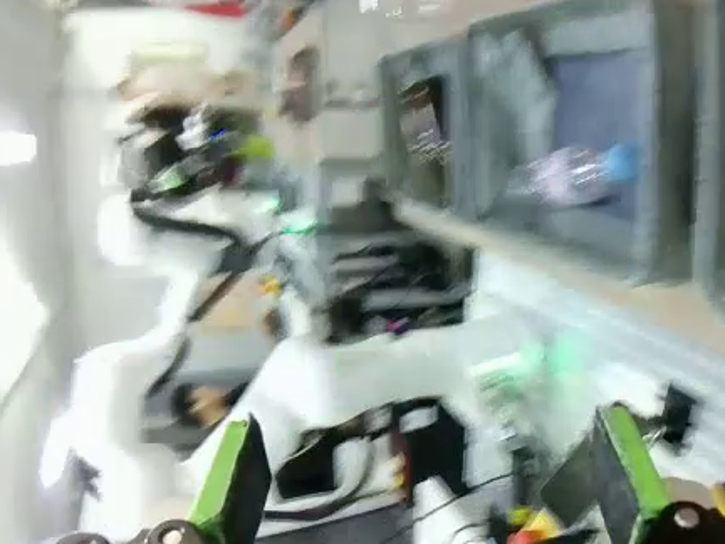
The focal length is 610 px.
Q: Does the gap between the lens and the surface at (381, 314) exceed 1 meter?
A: Yes
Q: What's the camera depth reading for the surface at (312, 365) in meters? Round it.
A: About 0.9 meters
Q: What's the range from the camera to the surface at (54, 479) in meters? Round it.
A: About 3.9 meters
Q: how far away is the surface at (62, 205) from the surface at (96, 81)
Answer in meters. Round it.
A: About 1.2 meters
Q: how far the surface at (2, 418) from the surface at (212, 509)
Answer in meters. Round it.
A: About 3.8 meters
